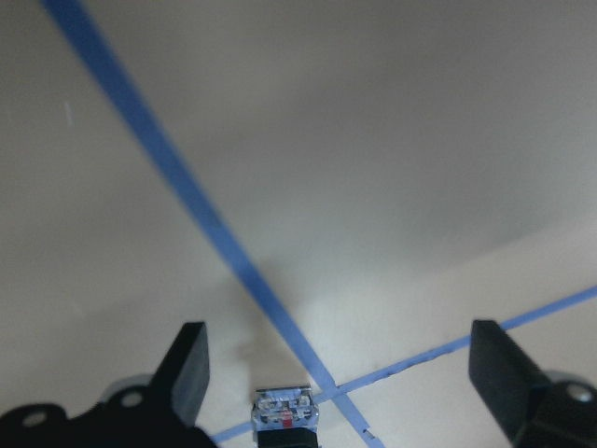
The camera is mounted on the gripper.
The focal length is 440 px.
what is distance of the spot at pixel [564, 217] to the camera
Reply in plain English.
Estimated at 18.7cm.
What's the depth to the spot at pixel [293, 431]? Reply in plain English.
That's 23.9cm.
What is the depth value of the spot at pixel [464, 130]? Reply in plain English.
Estimated at 15.4cm.
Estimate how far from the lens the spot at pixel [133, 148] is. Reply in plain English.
14.4cm.
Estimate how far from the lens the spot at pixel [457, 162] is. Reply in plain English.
Estimated at 16.2cm.
